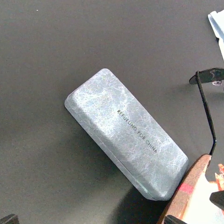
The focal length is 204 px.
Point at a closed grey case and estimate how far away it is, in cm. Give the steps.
Pixel: (125, 133)
Opposite edges: (83, 83), (176, 188)
Size in the image = √((176 − 83)² + (188 − 83)²) = 140 px
Physical size ≈ 15.9 cm
Distance from the camera = focal length × physical size ÷ size in the image = 204 × 15.9 ÷ 140 = 23.2 cm
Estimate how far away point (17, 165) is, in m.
0.203
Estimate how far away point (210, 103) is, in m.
0.355
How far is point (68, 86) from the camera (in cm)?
25.2
